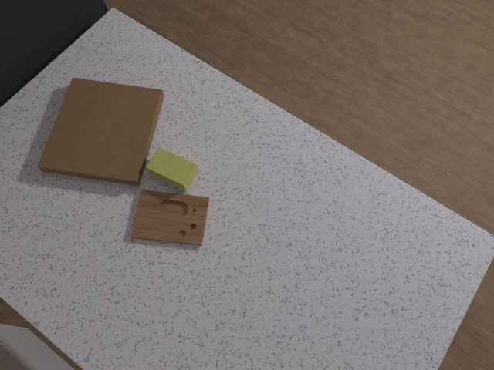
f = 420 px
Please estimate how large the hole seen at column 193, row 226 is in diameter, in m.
0.012
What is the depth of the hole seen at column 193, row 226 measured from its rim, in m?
0.007
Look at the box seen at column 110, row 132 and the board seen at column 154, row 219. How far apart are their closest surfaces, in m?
0.013
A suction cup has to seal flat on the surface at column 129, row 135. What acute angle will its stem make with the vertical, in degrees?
0
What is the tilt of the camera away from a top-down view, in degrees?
23
